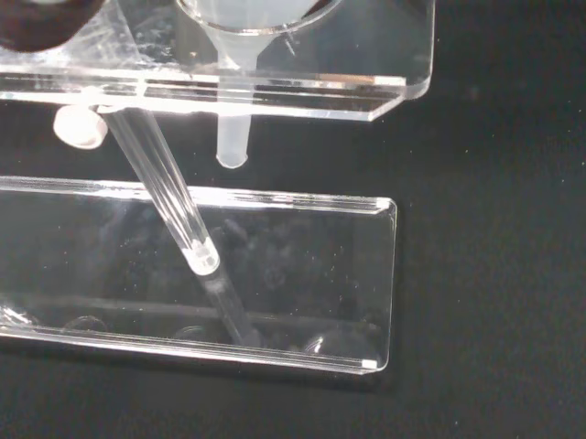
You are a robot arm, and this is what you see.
- What is the distance between the camera and the spot at pixel x=325, y=283 in mm?
- 289mm
- Find the distance between the spot at pixel x=99, y=283 and the camera. (in mm)
- 303mm
- What's the depth to the spot at pixel x=444, y=338 in mm?
- 271mm
